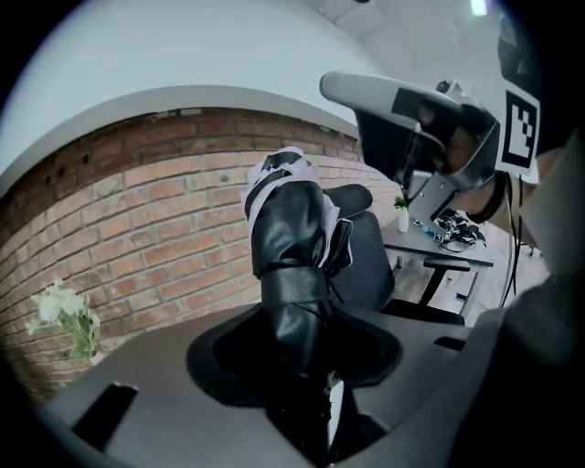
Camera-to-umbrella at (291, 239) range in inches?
3.3 inches
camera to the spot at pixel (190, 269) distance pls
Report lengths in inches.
15.0 inches
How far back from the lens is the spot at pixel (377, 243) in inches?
26.3 inches
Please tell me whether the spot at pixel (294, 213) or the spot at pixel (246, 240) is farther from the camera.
the spot at pixel (246, 240)
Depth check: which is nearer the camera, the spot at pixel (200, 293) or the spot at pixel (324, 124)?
the spot at pixel (200, 293)
